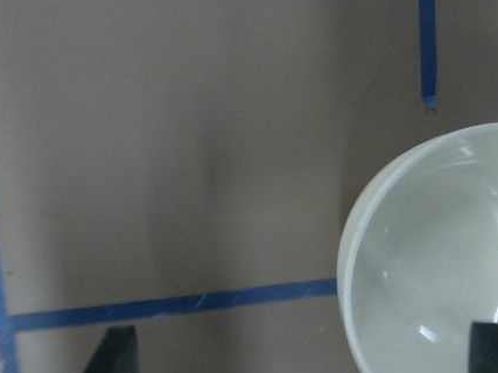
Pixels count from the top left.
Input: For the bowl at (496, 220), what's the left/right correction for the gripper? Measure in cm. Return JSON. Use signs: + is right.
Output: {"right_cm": 12}
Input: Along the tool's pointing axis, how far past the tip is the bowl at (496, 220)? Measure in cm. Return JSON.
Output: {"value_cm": 15}
